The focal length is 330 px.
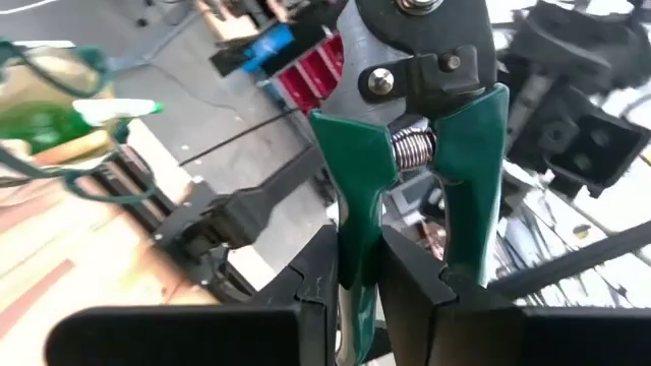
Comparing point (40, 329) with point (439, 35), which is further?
point (40, 329)

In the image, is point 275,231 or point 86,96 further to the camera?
point 275,231

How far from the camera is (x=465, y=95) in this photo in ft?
0.28

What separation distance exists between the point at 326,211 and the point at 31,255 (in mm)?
3710

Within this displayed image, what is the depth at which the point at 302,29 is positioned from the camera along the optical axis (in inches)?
145.53

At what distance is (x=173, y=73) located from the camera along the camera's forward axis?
2.56 meters

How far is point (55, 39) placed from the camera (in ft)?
5.59

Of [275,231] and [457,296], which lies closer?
[457,296]

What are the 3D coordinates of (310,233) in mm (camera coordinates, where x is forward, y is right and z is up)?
(3327, -176, -478)

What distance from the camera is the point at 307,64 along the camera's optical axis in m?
3.88

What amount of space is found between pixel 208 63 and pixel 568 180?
3464mm

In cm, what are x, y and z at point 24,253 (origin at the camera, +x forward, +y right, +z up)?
(36.7, -34.1, -7.6)

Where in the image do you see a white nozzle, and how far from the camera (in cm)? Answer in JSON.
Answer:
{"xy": [110, 109], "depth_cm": 37.1}

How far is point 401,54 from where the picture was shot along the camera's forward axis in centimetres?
8.6

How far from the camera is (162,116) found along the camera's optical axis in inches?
85.46

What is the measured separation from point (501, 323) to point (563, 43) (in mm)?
210

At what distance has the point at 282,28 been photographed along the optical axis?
3.42 m

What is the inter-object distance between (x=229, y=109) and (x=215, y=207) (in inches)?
112.15
